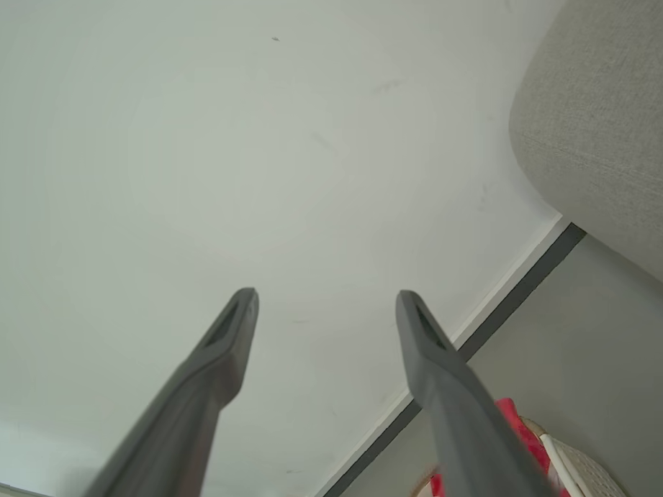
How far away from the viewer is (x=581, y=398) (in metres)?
0.503

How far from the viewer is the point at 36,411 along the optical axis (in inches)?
30.65

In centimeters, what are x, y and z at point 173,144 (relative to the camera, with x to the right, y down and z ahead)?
(-23.8, -15.5, 53.7)

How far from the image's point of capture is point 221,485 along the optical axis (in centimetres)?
92.6

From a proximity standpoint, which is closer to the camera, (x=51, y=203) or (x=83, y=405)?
(x=51, y=203)

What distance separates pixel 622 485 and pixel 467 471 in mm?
558

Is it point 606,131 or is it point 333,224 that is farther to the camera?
point 333,224

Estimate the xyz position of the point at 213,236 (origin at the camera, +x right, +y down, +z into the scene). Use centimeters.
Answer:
(-20.4, -2.0, 60.2)

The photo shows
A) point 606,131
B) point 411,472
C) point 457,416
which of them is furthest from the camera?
point 411,472

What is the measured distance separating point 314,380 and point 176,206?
459mm

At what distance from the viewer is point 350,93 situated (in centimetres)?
51.6

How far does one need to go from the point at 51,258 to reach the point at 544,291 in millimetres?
903

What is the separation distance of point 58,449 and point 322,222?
926 millimetres

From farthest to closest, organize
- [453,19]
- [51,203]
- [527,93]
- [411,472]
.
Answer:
[411,472] > [51,203] > [453,19] > [527,93]

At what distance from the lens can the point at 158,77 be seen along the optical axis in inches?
19.58

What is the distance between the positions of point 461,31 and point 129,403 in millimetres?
957

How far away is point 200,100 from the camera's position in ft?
1.679

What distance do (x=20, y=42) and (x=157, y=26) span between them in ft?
0.621

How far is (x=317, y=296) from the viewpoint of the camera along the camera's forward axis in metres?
0.662

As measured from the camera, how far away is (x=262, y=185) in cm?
56.8

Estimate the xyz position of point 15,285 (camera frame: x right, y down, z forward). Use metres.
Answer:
(-0.591, 0.069, 0.631)

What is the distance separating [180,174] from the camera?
21.88 inches

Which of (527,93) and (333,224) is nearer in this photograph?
(527,93)
